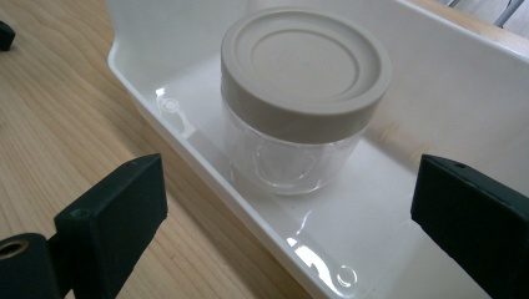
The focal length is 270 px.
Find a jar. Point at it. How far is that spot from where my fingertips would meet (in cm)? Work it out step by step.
Where the fingertips would meet: pixel (285, 165), depth ≈ 11.2 cm
Jar: pixel (306, 65), depth ≈ 12.8 cm
Ahead = object depth - fingertip depth = 12.8 - 11.2 = 1.6 cm
Right of the fingertips ≈ 1.1 cm
Down from the fingertips ≈ -4.6 cm
Distance = √(ahead² + right² + down²) = √(1.6² + 1.1² + (-4.6)²) = 5.0 cm
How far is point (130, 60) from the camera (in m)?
0.19
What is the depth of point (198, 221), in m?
0.17
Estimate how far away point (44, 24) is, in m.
0.27
